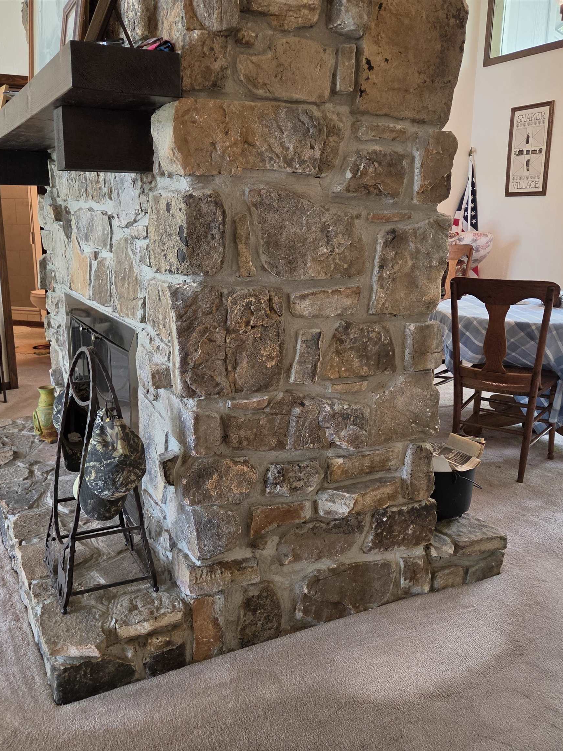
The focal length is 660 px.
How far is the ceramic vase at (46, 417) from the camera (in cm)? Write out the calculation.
Edge pixels: (43, 385), (47, 442)
Real span ≈ 28.6 cm
Span in the image = √((47 - 43)² + (442 - 385)²) = 57 px
Depth = focal length · real span / span in the image = 660 · 28.6 / 57 = 331.2 cm
